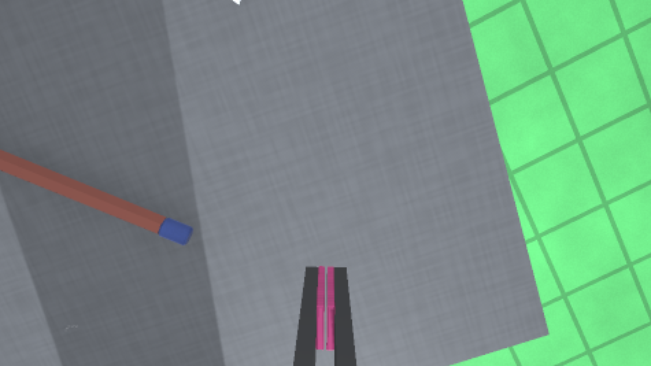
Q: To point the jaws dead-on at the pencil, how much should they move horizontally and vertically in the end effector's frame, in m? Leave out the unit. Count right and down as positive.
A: -0.118, -0.007
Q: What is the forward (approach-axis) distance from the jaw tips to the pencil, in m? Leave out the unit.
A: 0.072
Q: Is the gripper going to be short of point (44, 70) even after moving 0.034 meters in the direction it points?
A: Yes.
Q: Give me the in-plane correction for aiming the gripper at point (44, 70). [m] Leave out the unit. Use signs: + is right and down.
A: -0.135, -0.064
